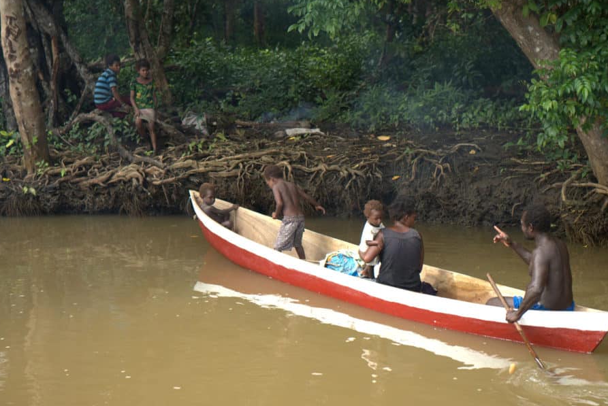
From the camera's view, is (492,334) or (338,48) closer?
(492,334)

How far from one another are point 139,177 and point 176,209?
87cm

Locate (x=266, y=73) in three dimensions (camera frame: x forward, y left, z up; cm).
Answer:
(1384, 68, 234)

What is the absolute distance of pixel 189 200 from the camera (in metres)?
11.3

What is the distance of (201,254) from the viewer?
374 inches

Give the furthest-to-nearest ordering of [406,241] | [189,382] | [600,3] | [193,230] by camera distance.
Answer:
[193,230]
[600,3]
[406,241]
[189,382]

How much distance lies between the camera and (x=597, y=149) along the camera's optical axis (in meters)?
8.75

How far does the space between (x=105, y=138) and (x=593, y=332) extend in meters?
8.94

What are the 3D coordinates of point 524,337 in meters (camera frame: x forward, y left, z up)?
(5.56, -1.60, -0.98)

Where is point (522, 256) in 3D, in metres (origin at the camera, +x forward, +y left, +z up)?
(5.98, -1.70, -0.42)

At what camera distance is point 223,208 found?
32.4ft

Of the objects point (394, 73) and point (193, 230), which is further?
point (394, 73)

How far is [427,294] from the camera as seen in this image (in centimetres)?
658

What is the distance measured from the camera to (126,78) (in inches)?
545

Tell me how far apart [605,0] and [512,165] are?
3363mm

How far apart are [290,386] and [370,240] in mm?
2002

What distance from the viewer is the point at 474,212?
10.8m

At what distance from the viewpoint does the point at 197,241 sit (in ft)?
33.5

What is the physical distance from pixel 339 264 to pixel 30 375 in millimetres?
3310

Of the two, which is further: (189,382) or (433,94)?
(433,94)

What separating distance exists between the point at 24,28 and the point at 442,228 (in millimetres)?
6735

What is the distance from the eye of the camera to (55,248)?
384 inches

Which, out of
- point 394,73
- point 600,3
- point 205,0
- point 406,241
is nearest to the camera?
point 406,241
